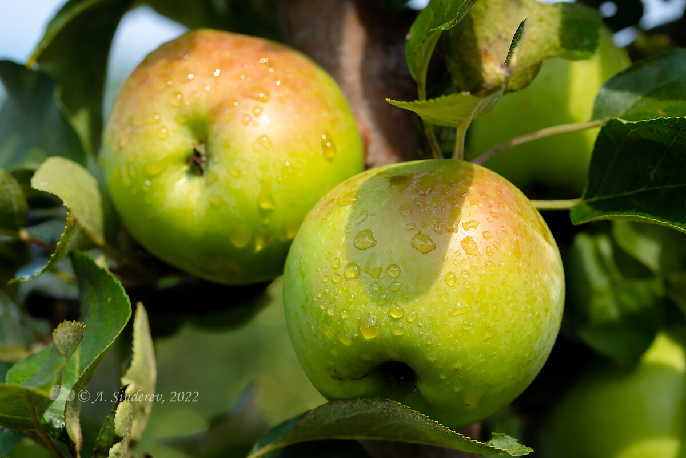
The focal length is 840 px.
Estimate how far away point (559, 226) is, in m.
0.311
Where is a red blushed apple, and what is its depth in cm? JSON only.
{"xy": [225, 151], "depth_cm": 24.2}
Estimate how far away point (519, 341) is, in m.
0.206
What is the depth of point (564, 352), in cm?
32.1
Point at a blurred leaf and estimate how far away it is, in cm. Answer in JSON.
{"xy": [98, 334], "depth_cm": 23.7}
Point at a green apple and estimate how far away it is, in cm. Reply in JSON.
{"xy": [425, 289], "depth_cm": 19.9}
